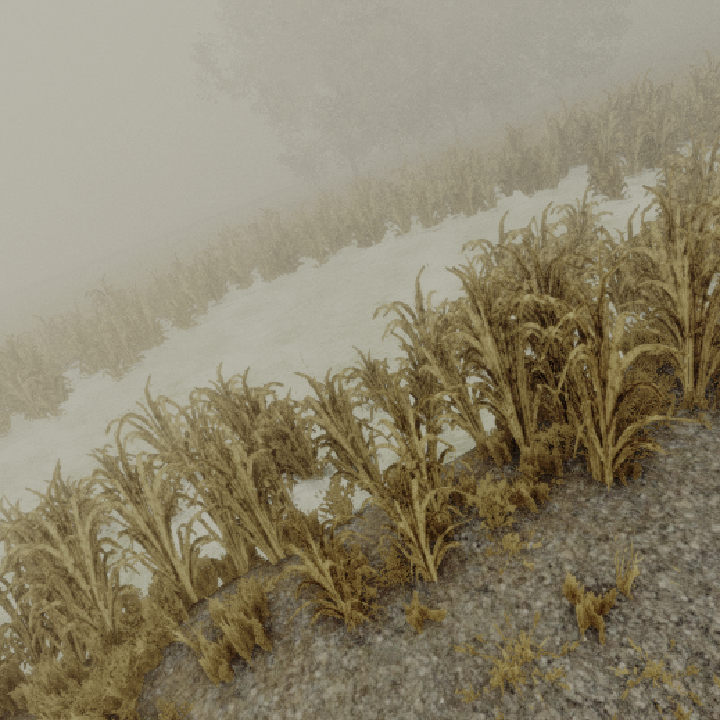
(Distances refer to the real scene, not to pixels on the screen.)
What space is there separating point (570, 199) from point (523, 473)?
12535mm

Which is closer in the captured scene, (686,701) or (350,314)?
(686,701)

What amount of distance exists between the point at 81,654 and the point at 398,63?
112 feet

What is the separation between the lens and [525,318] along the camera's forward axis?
3.91 m

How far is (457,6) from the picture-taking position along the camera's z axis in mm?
32089

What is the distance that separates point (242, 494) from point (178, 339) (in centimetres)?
1148

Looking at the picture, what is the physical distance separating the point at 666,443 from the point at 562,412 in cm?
88

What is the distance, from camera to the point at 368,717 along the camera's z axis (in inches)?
107

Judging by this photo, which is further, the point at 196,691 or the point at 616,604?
the point at 196,691

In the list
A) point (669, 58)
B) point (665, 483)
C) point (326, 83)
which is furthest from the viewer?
point (669, 58)

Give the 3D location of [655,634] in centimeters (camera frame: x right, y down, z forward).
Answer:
(184, 172, 267)

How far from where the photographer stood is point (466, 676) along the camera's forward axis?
277 centimetres

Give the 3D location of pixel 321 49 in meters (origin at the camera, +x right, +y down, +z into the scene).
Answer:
(-2.23, -17.49, 26.45)

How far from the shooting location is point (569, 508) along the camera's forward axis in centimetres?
366

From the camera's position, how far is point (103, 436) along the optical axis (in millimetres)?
9929

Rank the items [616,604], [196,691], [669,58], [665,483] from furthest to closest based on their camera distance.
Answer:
[669,58], [665,483], [196,691], [616,604]

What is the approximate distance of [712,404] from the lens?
13.8ft

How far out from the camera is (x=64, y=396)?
37.5ft

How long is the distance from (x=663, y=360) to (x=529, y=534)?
8.50 ft

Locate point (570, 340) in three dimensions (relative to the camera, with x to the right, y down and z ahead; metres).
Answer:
(1.58, -0.13, 3.37)

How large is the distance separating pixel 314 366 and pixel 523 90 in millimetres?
34085

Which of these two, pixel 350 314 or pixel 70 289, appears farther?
pixel 70 289

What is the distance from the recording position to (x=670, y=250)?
4.66m
